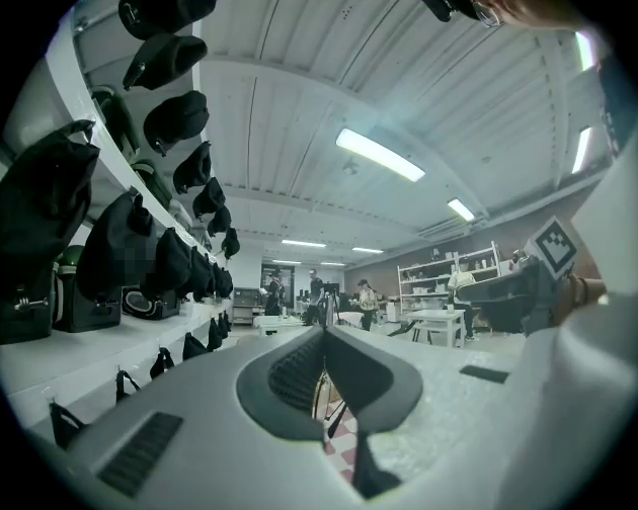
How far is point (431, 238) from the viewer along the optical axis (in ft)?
12.454

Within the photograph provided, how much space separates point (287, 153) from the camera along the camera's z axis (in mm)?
1719

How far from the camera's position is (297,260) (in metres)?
4.797

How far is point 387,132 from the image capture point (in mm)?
1230

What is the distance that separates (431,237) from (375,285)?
2.559m

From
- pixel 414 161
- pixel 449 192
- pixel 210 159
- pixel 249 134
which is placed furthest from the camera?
pixel 449 192

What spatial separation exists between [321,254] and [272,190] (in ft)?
9.138

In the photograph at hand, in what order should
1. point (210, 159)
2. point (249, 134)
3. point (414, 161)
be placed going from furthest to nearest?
point (414, 161)
point (249, 134)
point (210, 159)

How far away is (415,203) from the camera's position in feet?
8.963

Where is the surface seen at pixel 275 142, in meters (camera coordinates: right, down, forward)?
(-0.516, -1.348, 1.540)

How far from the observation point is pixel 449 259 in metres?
3.271

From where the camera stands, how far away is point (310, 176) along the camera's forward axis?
2.159 meters

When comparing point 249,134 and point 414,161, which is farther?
point 414,161

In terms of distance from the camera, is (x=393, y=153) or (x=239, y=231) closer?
(x=393, y=153)

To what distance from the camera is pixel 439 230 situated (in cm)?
356.5

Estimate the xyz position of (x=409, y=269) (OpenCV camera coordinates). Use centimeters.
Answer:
(289.1, 47.6, 445.2)

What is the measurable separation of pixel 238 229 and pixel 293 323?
10.295 ft

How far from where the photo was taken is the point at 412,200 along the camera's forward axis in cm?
264.1

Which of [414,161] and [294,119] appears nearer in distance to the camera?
[294,119]

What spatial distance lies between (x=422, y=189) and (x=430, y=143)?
1038mm

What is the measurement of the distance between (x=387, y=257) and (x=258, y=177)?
4.656m

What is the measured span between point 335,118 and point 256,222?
9.601 ft

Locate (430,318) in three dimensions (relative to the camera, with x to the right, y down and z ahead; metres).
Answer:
(1.599, 0.914, 1.813)
